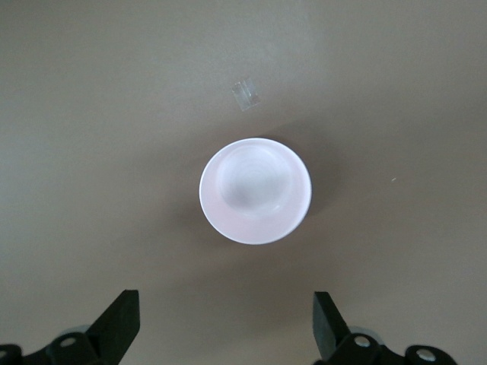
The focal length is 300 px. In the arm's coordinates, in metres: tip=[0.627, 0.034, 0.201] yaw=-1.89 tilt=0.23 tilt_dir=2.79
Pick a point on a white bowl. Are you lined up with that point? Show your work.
White bowl: pixel (256, 182)
Spot straight below the gripper: (238, 186)
Error right in the picture ≈ 0.022 m
Error up in the picture ≈ 0.004 m
Picture right, in the arm's axes = (cos(yaw), sin(yaw)) = (cos(-1.89), sin(-1.89)) = (-0.314, -0.949)
Picture up, in the arm's axes = (-sin(yaw), cos(yaw)) = (0.949, -0.314)
Move = error right * picture right + error up * picture up = 0.022 * (-0.314, -0.949) + 0.004 * (0.949, -0.314) = (-0.003, -0.022) m
New position = tip + move = (0.627, 0.034) + (-0.003, -0.022) = (0.624, 0.012) m
Distance to move = sqrt((-0.003)^2 + (-0.022)^2) = 0.022 m
Lined up (within 0.02 m)? 0.022 >= 0.02, so no
